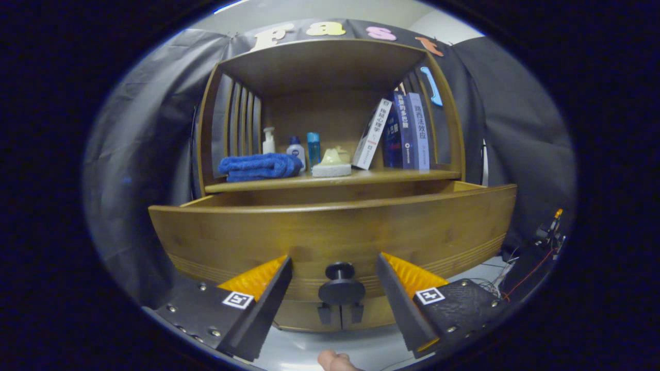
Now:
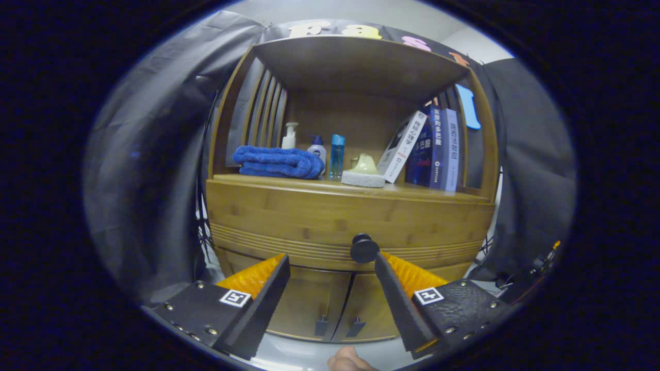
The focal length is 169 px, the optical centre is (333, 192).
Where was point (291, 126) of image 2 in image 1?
[268, 131]
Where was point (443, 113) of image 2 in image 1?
[407, 97]
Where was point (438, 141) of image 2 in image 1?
[405, 124]
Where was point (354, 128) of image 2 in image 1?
[328, 123]
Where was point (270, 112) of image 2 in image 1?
[246, 120]
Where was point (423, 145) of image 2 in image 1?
[392, 129]
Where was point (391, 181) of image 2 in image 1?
[365, 168]
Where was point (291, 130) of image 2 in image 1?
[269, 135]
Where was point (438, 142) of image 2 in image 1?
[405, 125]
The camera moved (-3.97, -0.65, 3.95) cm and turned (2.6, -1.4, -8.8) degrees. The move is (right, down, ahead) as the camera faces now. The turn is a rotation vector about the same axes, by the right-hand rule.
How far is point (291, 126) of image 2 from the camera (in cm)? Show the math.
Same point in image 1: (268, 131)
Lens distortion: too large to triangulate
Depth by eye ≈ 49.5 cm
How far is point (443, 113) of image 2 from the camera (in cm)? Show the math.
Same point in image 1: (407, 97)
Lens distortion: too large to triangulate
Depth by eye ≈ 33.8 cm
